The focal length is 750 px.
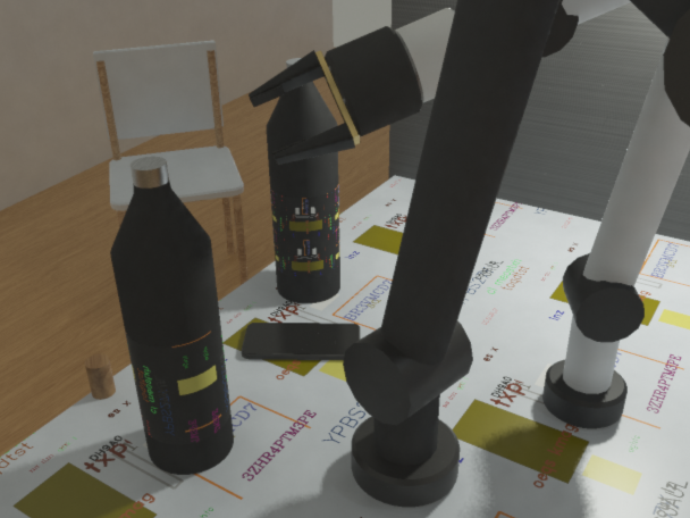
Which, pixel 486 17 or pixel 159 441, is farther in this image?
pixel 159 441

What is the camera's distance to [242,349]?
0.901m

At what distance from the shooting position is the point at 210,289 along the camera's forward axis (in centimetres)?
66.5

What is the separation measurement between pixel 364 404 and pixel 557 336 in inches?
13.94

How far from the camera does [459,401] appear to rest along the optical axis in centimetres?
82.8

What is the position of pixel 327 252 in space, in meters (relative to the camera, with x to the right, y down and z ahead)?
(-0.023, -0.008, 0.974)

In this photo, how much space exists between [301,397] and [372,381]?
20.4 centimetres

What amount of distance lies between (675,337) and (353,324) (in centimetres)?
38.9

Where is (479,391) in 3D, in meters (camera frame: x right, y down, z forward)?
(0.149, 0.147, 0.842)

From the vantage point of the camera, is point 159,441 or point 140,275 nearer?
point 140,275

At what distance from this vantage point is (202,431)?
2.347ft

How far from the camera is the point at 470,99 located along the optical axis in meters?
0.488

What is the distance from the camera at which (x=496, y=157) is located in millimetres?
515

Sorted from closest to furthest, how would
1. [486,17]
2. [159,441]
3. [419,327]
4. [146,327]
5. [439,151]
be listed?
[486,17] → [439,151] → [419,327] → [146,327] → [159,441]

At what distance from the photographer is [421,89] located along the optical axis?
66.5 cm

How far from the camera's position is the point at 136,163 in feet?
2.035

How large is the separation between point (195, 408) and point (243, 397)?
0.461 ft
